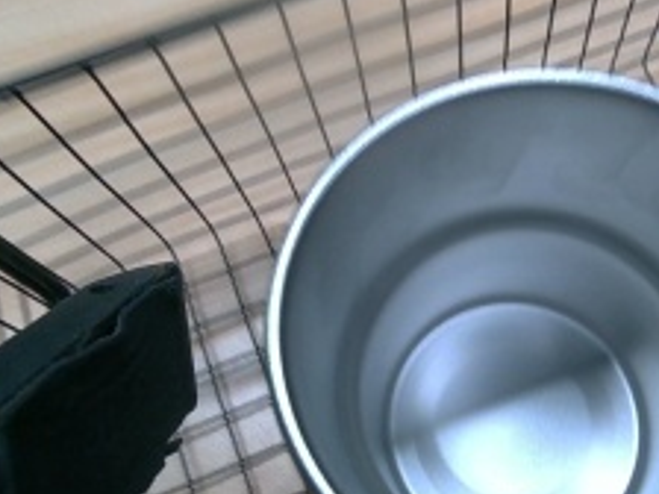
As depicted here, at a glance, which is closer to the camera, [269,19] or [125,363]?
[125,363]

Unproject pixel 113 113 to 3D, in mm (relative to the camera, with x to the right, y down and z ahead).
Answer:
(-69, -44, 222)

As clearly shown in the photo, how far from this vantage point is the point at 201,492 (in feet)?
0.535

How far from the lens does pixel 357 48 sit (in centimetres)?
21.7

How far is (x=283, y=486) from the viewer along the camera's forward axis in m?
0.160

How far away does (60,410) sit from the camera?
0.215 ft

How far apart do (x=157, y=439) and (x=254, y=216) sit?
4.37 inches

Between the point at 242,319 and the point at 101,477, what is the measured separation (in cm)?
10.9

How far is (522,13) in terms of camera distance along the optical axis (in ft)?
0.697

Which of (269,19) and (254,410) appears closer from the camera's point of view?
(254,410)

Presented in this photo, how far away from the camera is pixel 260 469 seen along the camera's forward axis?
16.2 cm

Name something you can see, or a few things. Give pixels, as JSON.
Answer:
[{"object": "steel cup", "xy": [566, 336]}]

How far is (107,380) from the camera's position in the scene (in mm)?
72

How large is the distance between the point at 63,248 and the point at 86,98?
2.19 inches

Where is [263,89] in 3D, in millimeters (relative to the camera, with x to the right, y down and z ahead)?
(-21, -52, 216)

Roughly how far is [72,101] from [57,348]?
178 millimetres

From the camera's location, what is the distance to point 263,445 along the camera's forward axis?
16.5 centimetres

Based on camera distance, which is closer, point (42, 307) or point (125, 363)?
point (125, 363)
